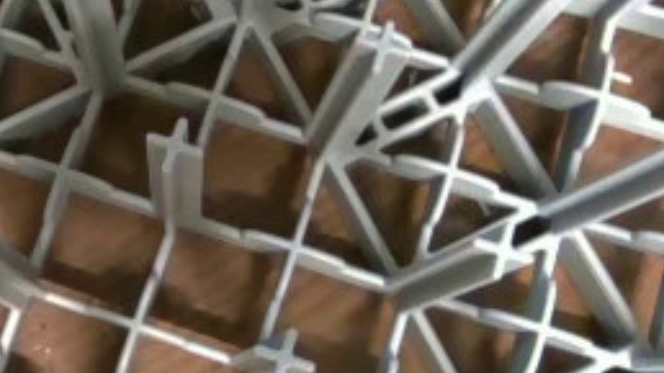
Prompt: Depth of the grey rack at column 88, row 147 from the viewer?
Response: 27.2 centimeters

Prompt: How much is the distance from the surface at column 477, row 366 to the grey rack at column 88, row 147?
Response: 14.4 centimeters

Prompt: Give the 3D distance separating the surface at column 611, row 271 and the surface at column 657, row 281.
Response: 1.4 centimeters

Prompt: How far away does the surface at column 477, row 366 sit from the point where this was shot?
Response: 28.0 centimeters

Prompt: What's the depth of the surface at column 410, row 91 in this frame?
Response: 28.3 centimeters

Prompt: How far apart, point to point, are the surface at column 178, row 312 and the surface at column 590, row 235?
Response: 13.3 centimeters

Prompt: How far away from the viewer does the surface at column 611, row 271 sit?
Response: 29.1 centimeters

